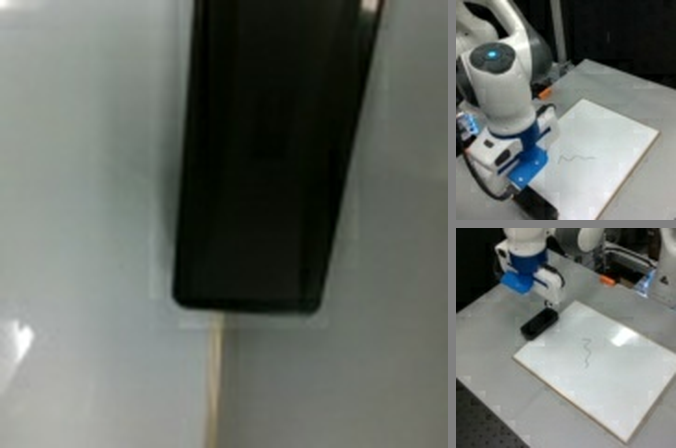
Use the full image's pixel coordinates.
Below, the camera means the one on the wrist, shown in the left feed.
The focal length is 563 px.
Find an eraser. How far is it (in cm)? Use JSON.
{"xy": [267, 158], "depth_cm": 16.2}
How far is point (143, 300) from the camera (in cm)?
21.4
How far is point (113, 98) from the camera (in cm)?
18.2
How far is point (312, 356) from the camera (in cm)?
23.6
